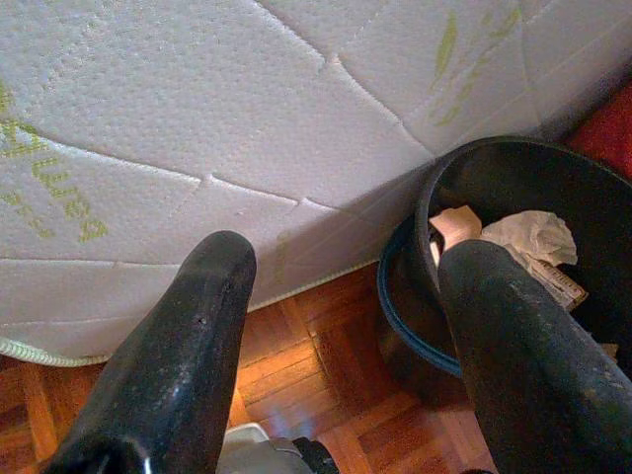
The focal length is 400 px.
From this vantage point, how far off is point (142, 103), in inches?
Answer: 7.2 in
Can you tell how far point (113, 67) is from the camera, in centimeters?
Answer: 16.1 cm
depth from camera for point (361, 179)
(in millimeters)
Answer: 362 mm
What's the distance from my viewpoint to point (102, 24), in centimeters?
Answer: 14.5 cm
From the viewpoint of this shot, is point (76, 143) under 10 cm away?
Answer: nope
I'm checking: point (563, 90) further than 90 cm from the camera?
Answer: nope
